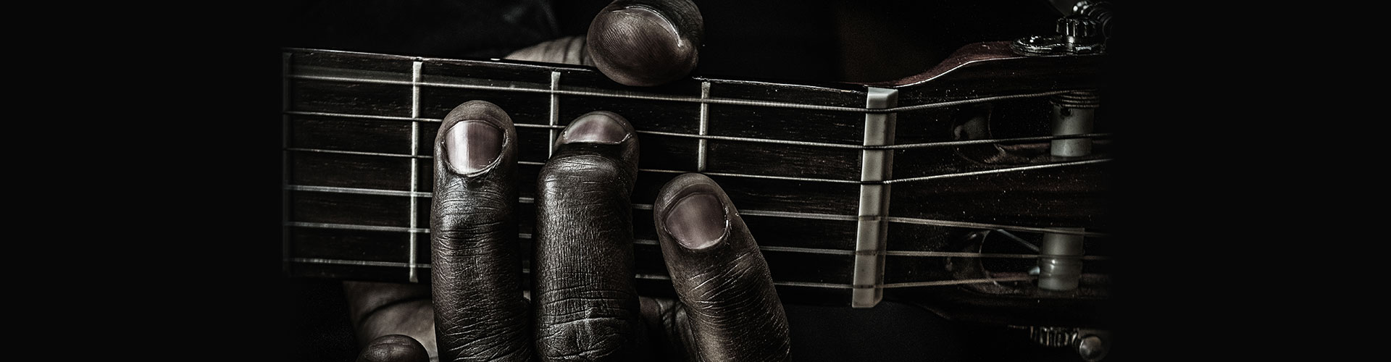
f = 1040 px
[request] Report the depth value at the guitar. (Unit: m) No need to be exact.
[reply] 0.23 m
